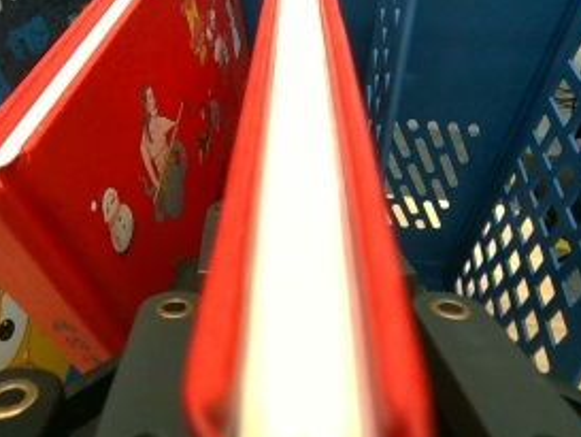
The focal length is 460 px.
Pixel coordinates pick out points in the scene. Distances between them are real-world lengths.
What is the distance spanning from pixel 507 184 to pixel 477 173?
2.2cm

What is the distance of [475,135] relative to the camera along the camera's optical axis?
26.2cm

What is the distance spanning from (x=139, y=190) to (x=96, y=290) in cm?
3.0

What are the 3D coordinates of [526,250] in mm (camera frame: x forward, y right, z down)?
(228, 110, 15)

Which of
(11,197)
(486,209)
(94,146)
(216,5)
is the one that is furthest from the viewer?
(486,209)

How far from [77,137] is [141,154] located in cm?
2.8

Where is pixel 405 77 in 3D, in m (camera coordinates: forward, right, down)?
(0.240, 0.058, -0.072)

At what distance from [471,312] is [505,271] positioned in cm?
19.2

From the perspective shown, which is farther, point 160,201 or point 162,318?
point 160,201

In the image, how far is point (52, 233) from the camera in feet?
0.218

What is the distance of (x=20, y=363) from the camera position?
7.06 inches

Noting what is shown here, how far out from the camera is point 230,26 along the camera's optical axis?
7.23 inches

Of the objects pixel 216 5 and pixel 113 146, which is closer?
pixel 113 146

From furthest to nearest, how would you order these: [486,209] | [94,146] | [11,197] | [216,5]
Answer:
1. [486,209]
2. [216,5]
3. [94,146]
4. [11,197]

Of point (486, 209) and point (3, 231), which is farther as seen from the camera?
point (486, 209)

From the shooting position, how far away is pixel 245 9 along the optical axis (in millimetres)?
219

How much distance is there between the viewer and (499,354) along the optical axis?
0.068m

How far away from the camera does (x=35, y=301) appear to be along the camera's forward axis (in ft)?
0.239

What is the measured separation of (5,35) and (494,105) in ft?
0.750

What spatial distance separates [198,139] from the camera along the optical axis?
137 millimetres

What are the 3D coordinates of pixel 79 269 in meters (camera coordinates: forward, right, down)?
(0.073, -0.035, 0.008)

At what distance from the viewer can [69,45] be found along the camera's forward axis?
8.1cm

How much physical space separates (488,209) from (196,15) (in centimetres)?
20.8
